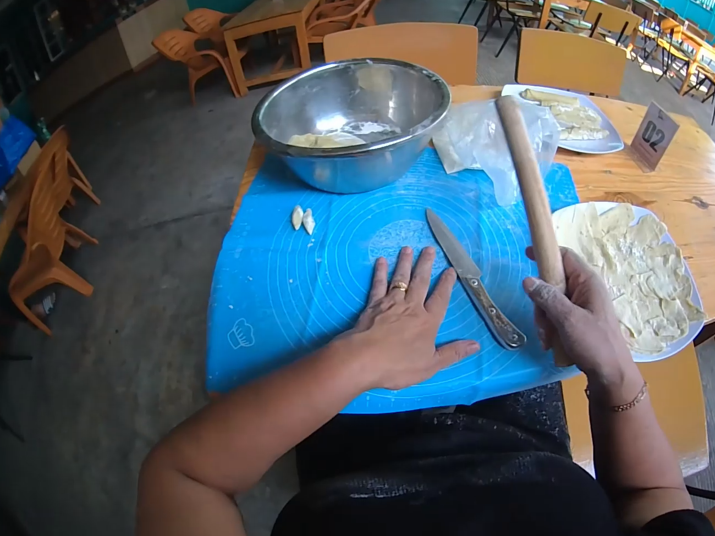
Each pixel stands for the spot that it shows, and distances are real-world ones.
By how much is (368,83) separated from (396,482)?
493mm

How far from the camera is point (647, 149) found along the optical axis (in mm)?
430

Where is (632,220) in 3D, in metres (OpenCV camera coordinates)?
(0.391, -0.074, 0.367)

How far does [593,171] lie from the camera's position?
44.5cm

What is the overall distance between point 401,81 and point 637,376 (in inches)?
18.02

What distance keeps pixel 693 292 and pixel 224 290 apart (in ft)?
2.077

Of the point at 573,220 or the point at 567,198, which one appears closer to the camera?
the point at 573,220

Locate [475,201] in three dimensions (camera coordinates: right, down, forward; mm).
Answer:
(157, -92, 435)

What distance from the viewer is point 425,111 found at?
1.451 feet

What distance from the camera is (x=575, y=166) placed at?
17.80 inches

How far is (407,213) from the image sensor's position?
436 millimetres

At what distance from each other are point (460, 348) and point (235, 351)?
24.8cm

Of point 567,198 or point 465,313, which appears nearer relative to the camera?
point 465,313

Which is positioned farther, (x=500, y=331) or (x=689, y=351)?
(x=689, y=351)

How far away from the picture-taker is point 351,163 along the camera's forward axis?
0.431m

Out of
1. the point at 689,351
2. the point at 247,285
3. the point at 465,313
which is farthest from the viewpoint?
the point at 689,351

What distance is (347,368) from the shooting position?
27.4 centimetres

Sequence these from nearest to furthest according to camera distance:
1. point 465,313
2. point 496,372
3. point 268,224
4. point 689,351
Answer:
point 496,372, point 465,313, point 268,224, point 689,351

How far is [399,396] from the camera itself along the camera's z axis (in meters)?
0.317

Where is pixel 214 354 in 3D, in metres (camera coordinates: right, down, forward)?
(-0.172, 0.097, 0.366)

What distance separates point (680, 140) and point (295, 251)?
902mm

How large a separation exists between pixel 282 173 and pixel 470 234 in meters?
0.296

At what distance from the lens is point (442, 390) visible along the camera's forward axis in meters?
0.318
